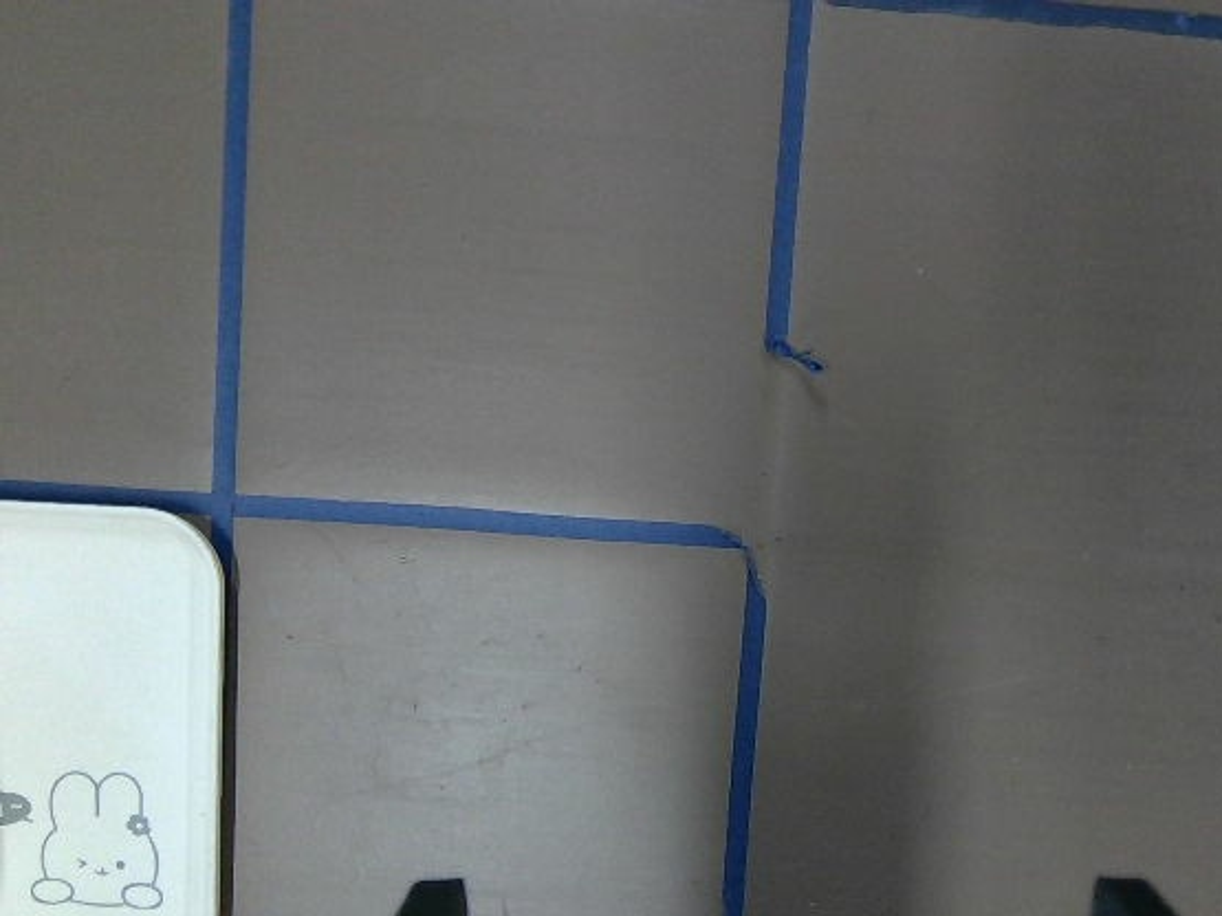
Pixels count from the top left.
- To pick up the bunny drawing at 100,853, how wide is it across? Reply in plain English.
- My estimate is 0.049 m.
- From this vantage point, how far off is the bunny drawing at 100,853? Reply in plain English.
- Looks like 0.467 m.
